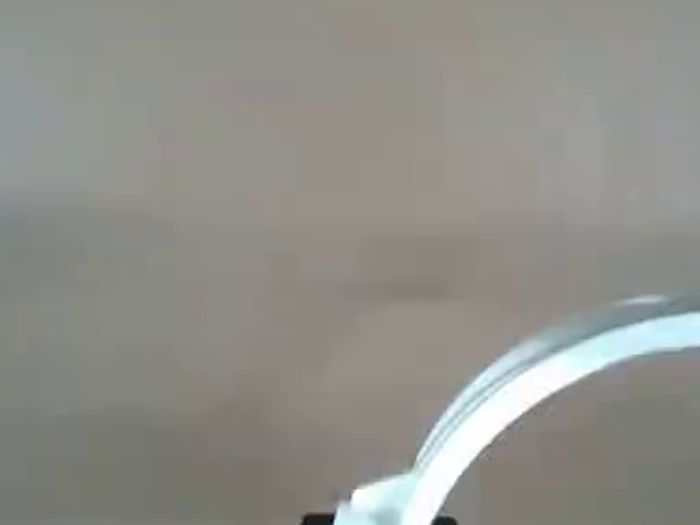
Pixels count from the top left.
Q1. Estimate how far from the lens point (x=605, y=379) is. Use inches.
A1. 9.9 inches

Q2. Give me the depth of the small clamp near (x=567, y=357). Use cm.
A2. 13.0 centimeters

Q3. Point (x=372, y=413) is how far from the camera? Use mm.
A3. 253 millimeters

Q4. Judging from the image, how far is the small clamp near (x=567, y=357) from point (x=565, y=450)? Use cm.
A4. 13.8 centimeters

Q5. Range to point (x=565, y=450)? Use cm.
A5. 25.3 centimeters

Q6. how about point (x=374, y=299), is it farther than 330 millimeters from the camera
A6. no

